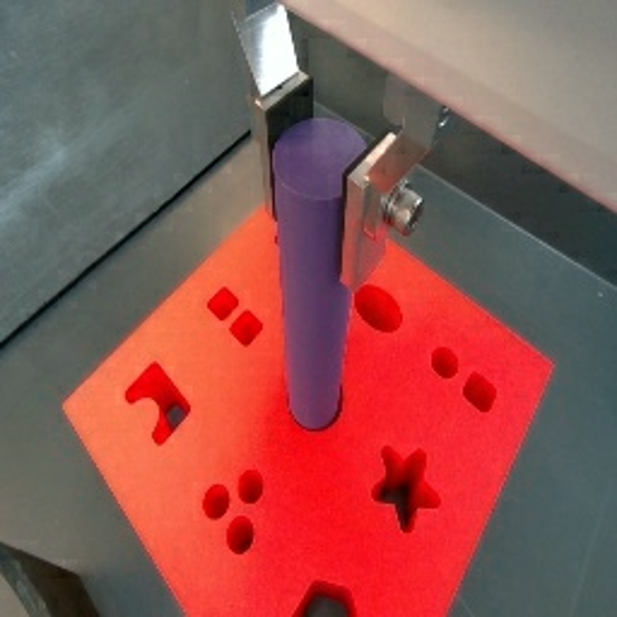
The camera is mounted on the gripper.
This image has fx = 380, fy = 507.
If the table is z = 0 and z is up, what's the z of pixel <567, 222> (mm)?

about 22 mm

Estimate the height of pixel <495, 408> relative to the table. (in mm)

about 48 mm

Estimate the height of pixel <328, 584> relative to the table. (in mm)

about 45 mm

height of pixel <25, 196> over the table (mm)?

about 51 mm

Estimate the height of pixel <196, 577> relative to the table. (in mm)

about 49 mm

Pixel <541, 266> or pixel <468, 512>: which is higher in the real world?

pixel <468, 512>

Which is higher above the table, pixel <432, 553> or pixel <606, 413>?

pixel <432, 553>

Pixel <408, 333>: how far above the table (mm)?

about 49 mm

